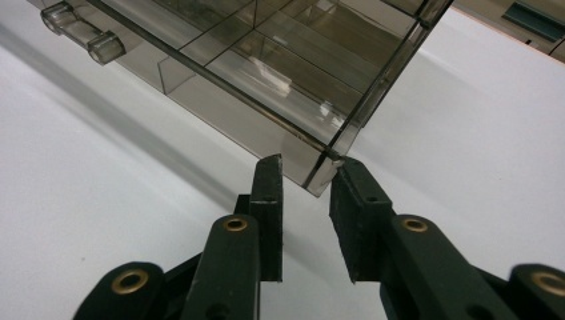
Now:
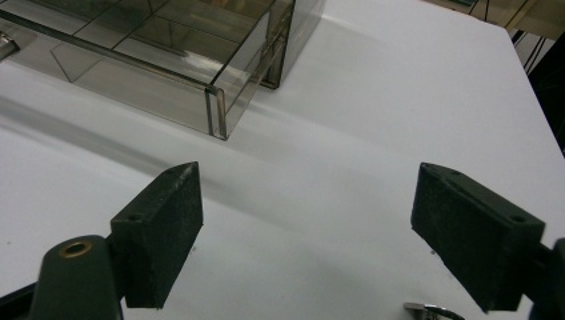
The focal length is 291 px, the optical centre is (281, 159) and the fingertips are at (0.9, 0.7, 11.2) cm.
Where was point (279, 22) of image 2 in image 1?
[393, 69]
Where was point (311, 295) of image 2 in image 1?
out of view
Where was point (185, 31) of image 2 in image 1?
[274, 46]
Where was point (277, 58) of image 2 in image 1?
[376, 102]
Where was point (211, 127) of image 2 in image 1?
[308, 182]
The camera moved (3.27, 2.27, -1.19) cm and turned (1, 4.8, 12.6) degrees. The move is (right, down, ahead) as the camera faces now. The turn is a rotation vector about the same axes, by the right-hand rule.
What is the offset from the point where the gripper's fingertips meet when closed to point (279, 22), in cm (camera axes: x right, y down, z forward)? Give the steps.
Same point in image 1: (393, 69)
Lens distortion: small
With the camera's turn undone = (393, 69) rotated by (-1, -4.8, -12.6) degrees = (345, 58)
Disparity in x = 345 − 279 = 66 px
Pixels from centre = 345 − 281 = 64 px
Depth = (focal length × move right − pixels from centre × move ahead) ÷ disparity = (291 × 3.27 − 64 × (-1.19)) ÷ 66 = (951.57 − (-76.16)) ÷ 66 = 1027.73 ÷ 66 = 15.6 cm
Right of the camera = (x − centre x) × depth ÷ focal length = (279 − 281) × 15.6 ÷ 291 = -0.1 cm
Down from the camera = (y − centre y) × depth ÷ focal length = (22 − 159) × 15.6 ÷ 291 = -7.3 cm
From the fingertips = (right, down, depth) − fingertips = (-0.1, -7.3, 15.6) − (0.9, 0.7, 11.2) = (-1.0, -8.0, 4.4) cm
Would closing now pinch that exact spot? no
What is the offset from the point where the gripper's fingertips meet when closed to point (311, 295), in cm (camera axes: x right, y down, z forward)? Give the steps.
Same point in image 1: out of view, so can't triangulate
Depth by eye ≈ 12.0 cm
Right of the camera = (x − centre x) × depth ÷ focal length = (311 − 281) × 12.0 ÷ 291 = 1.2 cm
Down from the camera = (y − centre y) × depth ÷ focal length = (295 − 159) × 12.0 ÷ 291 = 5.6 cm
From the fingertips = (right, down, depth) − fingertips = (1.2, 5.6, 12.0) − (0.9, 0.7, 11.2) = (0.3, 4.9, 0.8) cm
Would closing now pinch that exact spot? no
